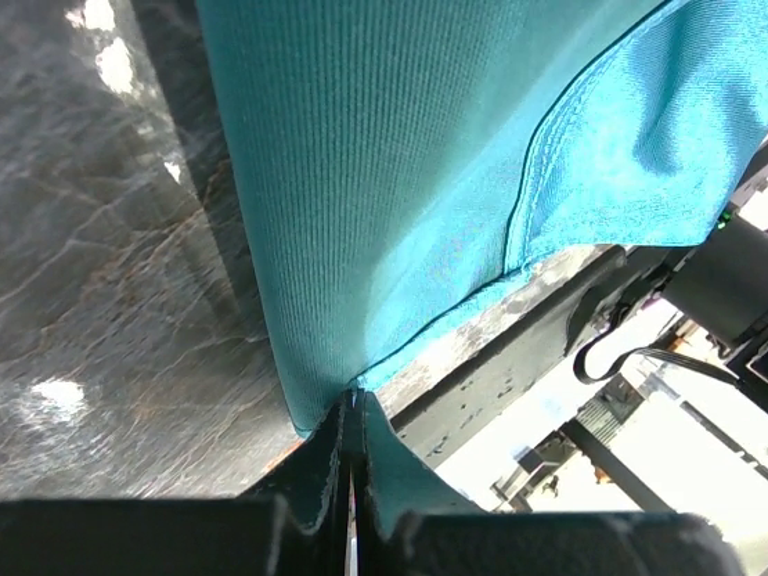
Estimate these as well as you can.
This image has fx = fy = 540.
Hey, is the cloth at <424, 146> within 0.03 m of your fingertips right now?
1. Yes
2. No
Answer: 2
